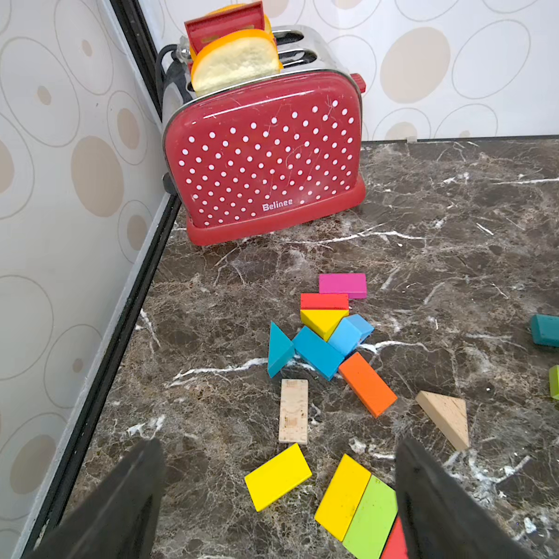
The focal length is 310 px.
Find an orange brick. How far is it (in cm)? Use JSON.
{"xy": [373, 392], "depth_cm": 32.7}
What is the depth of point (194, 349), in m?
0.40
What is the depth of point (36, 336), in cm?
36.7
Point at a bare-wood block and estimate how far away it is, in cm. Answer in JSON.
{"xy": [293, 400], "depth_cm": 33.5}
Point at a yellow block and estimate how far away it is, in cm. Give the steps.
Location: (283, 472)
Edges: (250, 495), (304, 458)
Apparent span = √((304 − 250)² + (495 − 458)²) = 65 px
Actual span ≈ 6.0 cm
Distance from the camera = focal length × actual span / apparent span = 310 × 6.0 / 65 = 28.6 cm
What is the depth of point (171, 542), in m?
0.30
